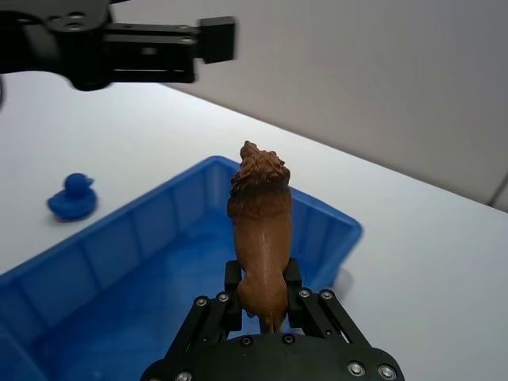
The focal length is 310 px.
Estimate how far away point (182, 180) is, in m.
0.318
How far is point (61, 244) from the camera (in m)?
0.244
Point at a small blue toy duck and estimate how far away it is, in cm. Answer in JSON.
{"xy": [74, 198], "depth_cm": 35.6}
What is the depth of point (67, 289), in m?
0.256
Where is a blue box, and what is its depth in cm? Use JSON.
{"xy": [333, 218], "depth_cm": 28.5}
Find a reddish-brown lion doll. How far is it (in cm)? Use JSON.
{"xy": [261, 215], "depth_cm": 16.0}
